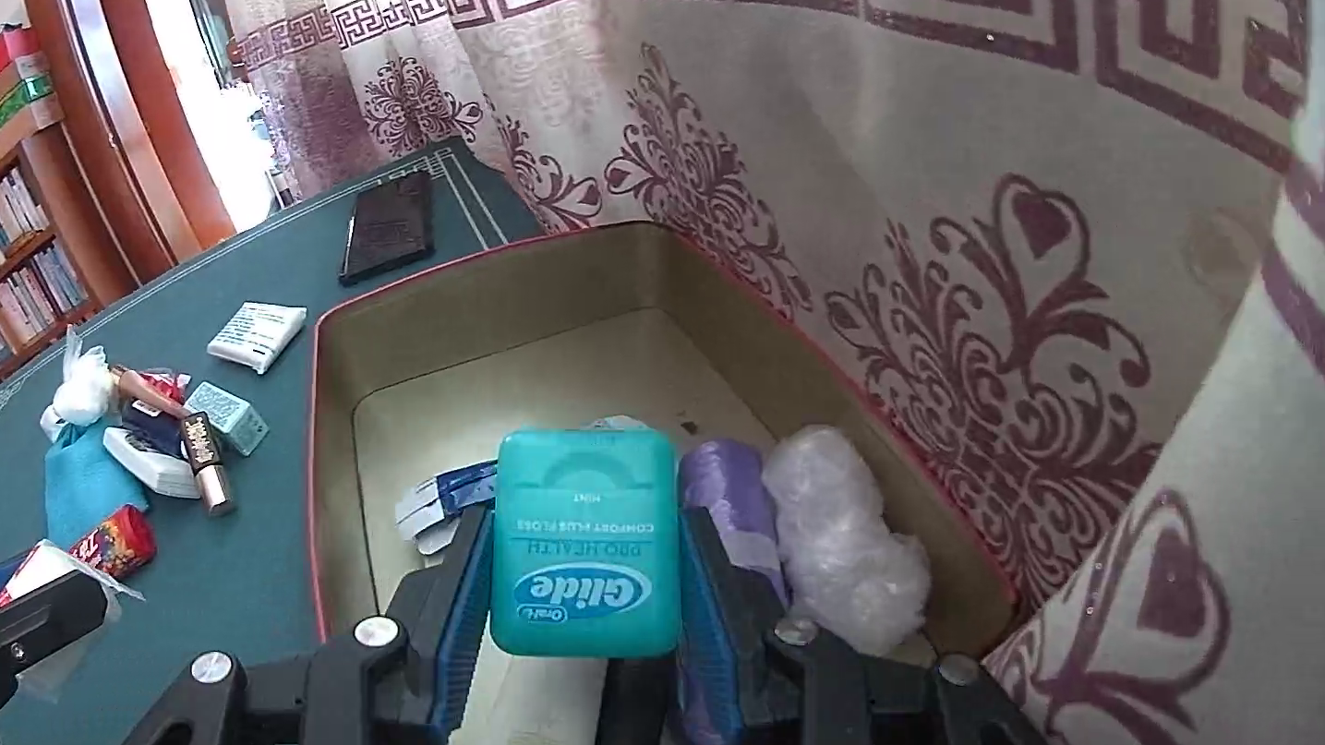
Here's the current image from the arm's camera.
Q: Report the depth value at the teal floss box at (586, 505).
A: 11.3 cm
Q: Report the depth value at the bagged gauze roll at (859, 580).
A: 14.8 cm
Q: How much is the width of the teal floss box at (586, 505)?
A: 3.7 cm
